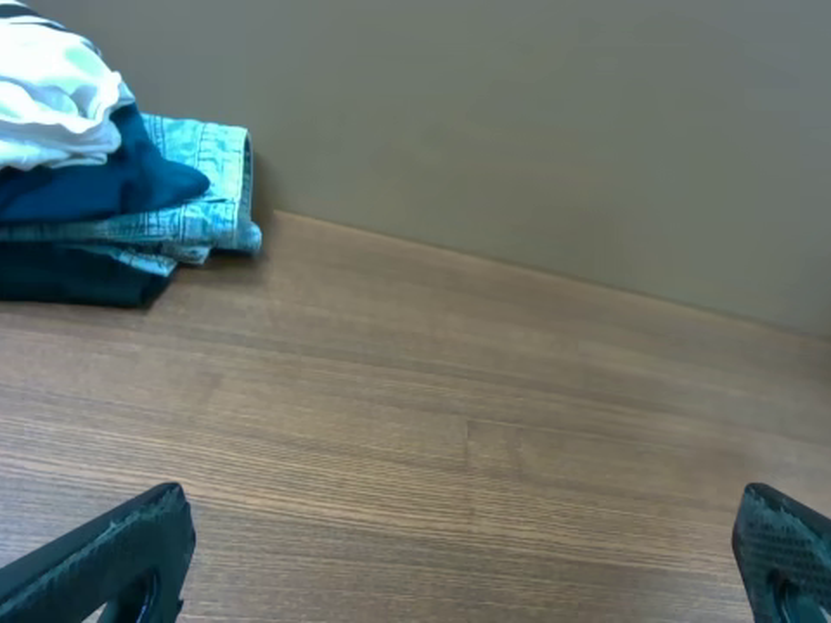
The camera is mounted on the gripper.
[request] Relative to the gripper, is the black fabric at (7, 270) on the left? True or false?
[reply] true
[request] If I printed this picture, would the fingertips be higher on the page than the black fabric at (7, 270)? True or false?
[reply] false
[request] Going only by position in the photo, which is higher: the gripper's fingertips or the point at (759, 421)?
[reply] the point at (759, 421)
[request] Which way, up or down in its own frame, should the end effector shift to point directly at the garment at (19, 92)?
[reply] up
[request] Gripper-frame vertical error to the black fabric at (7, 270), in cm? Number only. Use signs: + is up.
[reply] -6.3
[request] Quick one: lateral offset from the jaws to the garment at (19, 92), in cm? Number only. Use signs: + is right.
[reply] -26.6
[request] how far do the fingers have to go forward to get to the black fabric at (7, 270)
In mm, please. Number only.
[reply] 265
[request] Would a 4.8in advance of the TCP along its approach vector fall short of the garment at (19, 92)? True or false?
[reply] true
